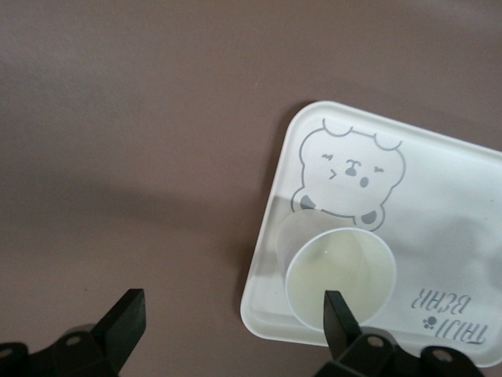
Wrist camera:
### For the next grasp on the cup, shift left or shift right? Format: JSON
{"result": "right"}

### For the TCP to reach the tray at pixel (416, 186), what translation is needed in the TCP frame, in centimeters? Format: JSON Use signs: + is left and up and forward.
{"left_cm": -16, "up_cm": 6, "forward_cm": 12}

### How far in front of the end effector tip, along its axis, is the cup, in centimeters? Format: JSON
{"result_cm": 11}

